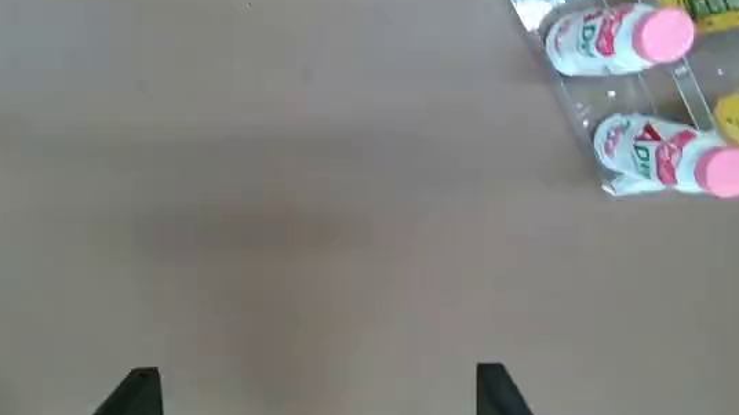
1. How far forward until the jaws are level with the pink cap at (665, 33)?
That'd be 25.8 cm.
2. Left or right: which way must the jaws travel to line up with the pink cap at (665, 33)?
Right, judging by the image.
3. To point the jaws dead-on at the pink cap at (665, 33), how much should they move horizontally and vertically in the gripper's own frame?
It's 24.0 cm right and 13.6 cm up in the gripper's frame.
